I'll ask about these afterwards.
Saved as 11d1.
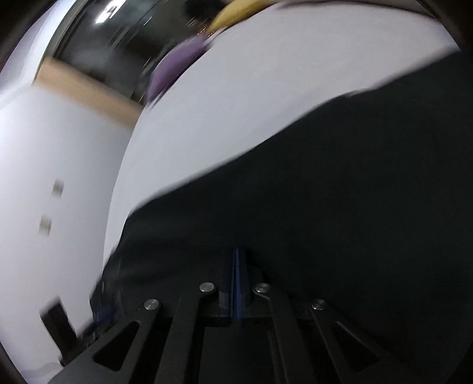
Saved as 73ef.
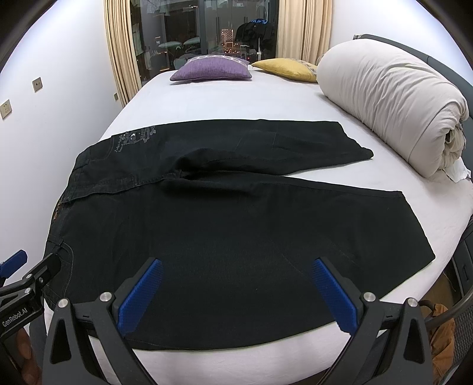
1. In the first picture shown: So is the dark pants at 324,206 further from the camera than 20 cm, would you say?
No
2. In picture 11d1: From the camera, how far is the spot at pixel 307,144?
11.4 cm or so.
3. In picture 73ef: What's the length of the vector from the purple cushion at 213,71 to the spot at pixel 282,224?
Looks like 94.3 cm.
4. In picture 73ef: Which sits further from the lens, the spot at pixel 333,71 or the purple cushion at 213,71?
The purple cushion at 213,71 is deeper.
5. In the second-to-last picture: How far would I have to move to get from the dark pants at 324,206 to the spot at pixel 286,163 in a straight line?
I'd say 4.1 cm.
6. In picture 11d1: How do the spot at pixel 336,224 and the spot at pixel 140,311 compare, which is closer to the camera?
The spot at pixel 140,311 is closer.
